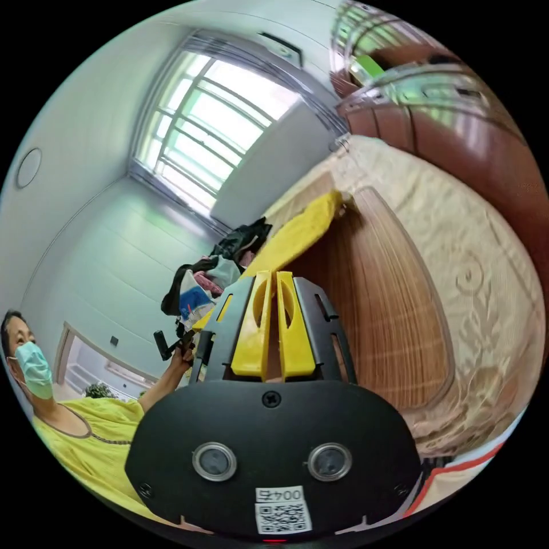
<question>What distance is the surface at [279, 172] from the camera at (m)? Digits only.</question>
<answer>2.26</answer>
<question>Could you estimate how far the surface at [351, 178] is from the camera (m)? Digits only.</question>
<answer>0.84</answer>
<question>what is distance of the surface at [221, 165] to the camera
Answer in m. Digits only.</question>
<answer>2.39</answer>
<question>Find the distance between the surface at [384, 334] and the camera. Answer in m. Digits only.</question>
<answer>0.33</answer>
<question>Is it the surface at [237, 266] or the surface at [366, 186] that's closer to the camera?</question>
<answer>surface at [366, 186]</answer>
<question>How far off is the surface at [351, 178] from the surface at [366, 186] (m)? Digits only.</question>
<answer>0.22</answer>
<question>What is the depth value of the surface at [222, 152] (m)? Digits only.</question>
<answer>2.17</answer>
